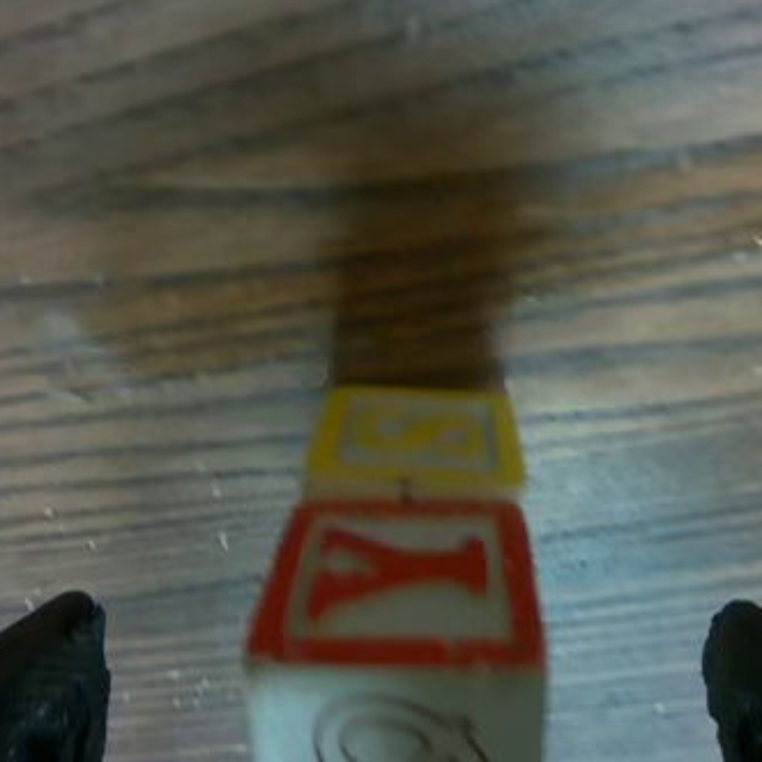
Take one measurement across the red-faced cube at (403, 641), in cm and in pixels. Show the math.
Physical size: about 2.9 cm
Edge pixels: (249, 641), (542, 641)
Size in the image = 542 - 249 = 293 px
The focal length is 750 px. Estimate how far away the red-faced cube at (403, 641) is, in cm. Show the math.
Distance from the camera = focal length * physical size / size in the image = 750 * 2.9 / 293 = 7.4 cm
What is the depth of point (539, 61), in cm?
10.7
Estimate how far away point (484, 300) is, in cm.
12.0
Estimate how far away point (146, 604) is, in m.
0.14
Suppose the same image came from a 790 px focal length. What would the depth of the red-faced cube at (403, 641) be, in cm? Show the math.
Distance from the camera = focal length * physical size / size in the image = 790 * 2.9 / 293 = 7.8 cm
